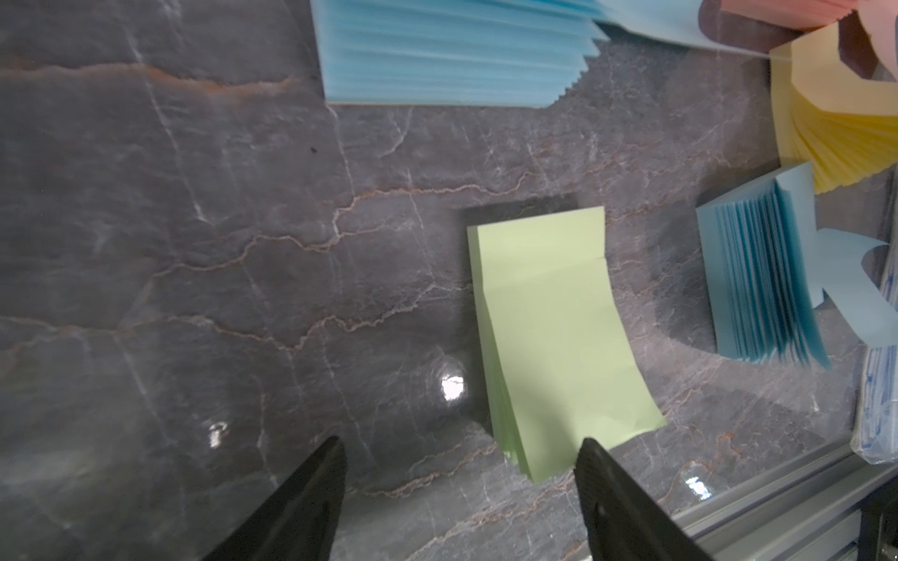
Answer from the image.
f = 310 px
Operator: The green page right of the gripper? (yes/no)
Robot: Yes
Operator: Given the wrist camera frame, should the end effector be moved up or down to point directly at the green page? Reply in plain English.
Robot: For the jaws to point directly at the green page, the camera frame direction is up.
